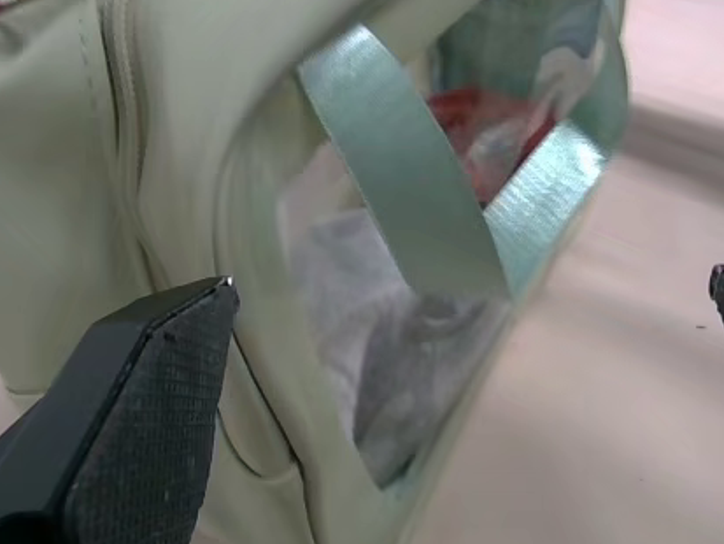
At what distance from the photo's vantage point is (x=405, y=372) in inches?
8.10

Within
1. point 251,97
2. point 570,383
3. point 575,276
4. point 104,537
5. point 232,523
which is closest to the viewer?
point 104,537

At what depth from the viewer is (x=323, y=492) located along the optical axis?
0.512 feet

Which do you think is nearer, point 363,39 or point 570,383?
point 363,39

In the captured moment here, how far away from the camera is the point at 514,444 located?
8.77 inches

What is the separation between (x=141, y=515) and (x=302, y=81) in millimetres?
82

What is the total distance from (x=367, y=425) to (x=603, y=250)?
6.35 inches

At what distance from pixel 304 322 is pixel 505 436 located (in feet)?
0.362

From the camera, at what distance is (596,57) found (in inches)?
9.59

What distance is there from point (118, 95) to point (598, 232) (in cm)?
24.0

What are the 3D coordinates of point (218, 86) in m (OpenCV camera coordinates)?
(-0.025, -0.033, 0.124)

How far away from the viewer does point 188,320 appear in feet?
0.287

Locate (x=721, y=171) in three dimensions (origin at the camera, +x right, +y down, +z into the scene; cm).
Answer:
(19.5, -5.5, 35.9)

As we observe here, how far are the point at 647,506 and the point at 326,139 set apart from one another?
0.148m

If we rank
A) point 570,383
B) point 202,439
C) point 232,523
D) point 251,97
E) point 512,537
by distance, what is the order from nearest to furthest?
point 202,439
point 251,97
point 232,523
point 512,537
point 570,383

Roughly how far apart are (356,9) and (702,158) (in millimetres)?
302

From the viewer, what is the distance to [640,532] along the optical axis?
195mm

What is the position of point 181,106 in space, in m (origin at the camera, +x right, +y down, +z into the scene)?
(-0.032, -0.030, 0.127)

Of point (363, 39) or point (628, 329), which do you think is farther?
point (628, 329)

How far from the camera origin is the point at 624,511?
0.201 meters

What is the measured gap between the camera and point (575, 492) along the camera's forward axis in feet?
0.679

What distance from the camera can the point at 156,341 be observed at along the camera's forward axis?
78 millimetres

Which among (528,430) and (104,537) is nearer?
(104,537)
